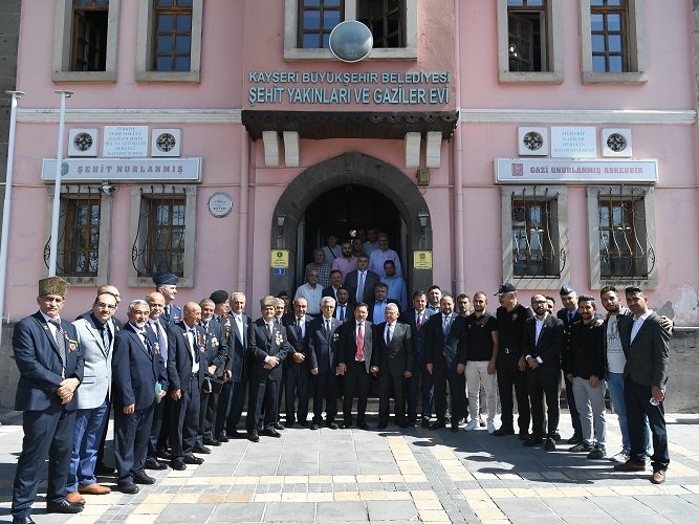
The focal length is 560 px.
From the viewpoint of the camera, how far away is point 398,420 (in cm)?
792

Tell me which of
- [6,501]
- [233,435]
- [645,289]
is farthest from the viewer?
[645,289]

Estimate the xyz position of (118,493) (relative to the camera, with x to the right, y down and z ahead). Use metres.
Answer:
(-2.17, 2.17, 5.27)

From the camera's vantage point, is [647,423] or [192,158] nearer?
[647,423]

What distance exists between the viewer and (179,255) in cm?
973

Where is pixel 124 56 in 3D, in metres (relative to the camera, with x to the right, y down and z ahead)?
(-3.98, -3.64, 9.92)

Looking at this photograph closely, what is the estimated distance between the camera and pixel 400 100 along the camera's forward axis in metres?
8.94

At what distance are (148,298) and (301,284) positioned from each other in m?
4.60

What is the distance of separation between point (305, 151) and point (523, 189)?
12.5 feet

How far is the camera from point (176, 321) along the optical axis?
6400 millimetres

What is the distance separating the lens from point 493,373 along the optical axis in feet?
25.3

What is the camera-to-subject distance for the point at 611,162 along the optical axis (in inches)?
373

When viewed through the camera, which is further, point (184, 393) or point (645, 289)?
point (645, 289)

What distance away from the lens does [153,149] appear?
9.70 m

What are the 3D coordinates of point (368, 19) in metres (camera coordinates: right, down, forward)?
(0.34, -4.42, 10.19)

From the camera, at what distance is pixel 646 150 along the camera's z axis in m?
9.62

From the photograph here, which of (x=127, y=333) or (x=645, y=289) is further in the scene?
(x=645, y=289)

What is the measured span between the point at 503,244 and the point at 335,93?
374cm

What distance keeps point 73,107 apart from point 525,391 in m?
8.71

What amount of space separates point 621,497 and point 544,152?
20.0 ft

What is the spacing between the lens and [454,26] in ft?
30.3

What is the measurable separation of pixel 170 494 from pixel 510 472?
3450mm

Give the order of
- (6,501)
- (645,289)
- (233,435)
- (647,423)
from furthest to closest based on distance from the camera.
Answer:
(645,289), (233,435), (647,423), (6,501)
